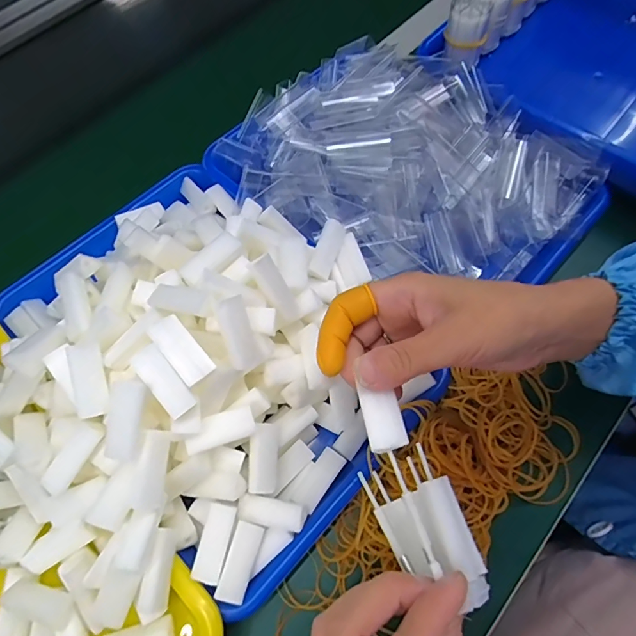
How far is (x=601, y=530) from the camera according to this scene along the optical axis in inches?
13.18

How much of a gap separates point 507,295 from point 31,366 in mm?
284

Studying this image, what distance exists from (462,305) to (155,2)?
7.318 feet

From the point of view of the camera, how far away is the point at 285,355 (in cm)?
32.0

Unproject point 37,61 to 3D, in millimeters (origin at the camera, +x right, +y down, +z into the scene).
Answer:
(-954, -871, 1477)

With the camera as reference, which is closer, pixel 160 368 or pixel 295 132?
pixel 160 368

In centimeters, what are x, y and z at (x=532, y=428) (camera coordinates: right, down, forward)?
(16.1, 8.3, 32.6)

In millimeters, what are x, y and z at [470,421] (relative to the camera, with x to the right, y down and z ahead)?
(111, 75, 316)

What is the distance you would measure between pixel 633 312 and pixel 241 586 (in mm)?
283

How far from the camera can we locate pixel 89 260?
322 millimetres

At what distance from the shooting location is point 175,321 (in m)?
0.272

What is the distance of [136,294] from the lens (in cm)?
31.4

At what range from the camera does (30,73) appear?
145.6 centimetres

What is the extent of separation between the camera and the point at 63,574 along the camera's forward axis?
0.272 metres

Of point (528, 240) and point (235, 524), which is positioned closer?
point (235, 524)

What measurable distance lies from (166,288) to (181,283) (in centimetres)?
1.1

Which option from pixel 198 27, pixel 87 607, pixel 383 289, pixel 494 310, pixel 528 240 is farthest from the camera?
pixel 198 27

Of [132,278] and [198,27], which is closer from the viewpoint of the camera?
[132,278]

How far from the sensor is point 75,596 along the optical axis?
0.897ft

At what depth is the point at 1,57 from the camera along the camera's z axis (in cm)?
133.4

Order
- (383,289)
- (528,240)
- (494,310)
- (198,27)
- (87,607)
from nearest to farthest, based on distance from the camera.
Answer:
1. (494,310)
2. (383,289)
3. (87,607)
4. (528,240)
5. (198,27)

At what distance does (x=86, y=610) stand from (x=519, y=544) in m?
0.289

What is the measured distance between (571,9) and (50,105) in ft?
5.469
